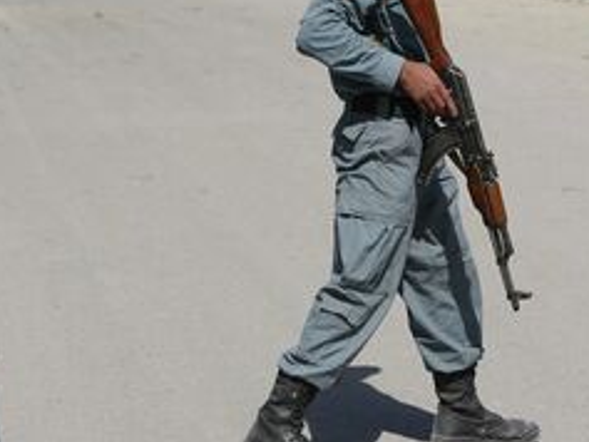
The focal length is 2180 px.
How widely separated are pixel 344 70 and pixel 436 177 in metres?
0.40

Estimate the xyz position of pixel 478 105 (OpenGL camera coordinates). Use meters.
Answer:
(1.21, 0.76, -14.27)

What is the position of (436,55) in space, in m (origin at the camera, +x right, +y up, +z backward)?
(0.37, 0.43, -5.62)

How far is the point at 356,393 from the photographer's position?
21.8 ft

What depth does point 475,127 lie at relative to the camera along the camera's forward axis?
5644 millimetres

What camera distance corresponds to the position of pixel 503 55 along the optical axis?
18.3 m

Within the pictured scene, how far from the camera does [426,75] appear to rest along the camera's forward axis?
5.46 m

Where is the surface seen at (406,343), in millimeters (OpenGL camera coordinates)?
(378, -416, -7366)

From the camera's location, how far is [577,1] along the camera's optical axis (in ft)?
86.9

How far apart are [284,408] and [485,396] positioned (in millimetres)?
1066

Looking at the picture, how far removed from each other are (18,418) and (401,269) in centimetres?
142

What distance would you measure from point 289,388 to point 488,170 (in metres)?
0.81

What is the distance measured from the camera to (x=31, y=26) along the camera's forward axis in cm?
2314

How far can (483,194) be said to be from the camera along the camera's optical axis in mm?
5863

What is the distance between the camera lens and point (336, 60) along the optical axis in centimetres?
548

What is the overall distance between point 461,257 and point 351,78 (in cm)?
59

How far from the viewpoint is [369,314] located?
18.2 ft

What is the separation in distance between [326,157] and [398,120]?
618cm
